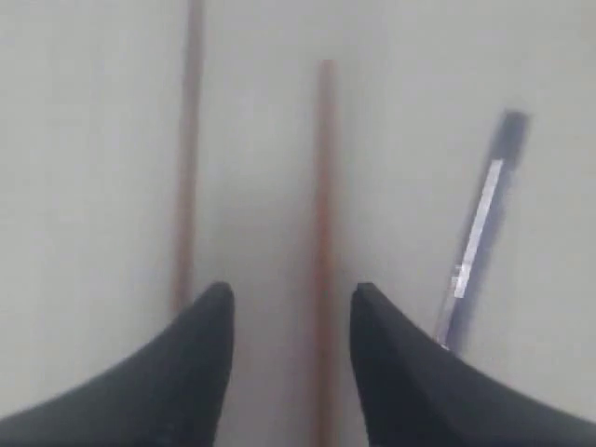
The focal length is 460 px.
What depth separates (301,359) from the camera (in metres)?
0.18

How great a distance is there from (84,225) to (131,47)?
0.229 ft

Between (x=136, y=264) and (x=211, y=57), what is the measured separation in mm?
84

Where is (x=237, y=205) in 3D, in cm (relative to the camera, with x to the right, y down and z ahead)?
(-2.3, 0.1, 17.8)

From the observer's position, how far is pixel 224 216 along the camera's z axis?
6.98 inches

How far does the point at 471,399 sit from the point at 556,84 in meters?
0.17

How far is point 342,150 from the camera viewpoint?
0.593 feet

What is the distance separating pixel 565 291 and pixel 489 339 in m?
0.04

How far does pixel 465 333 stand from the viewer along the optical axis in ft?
0.60

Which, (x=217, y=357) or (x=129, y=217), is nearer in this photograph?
(x=217, y=357)

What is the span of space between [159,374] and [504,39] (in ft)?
0.59

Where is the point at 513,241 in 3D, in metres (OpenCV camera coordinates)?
(0.087, 0.016, 0.186)

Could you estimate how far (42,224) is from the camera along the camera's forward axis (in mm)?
173

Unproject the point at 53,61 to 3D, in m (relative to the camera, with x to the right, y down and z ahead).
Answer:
(-0.090, -0.052, 0.172)

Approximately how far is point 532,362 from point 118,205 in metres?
0.17

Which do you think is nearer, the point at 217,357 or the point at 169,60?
the point at 217,357

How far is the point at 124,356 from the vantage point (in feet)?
0.57

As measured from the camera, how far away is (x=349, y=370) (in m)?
0.18

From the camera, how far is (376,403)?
0.10 meters

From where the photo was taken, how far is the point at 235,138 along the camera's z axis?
17.8 cm
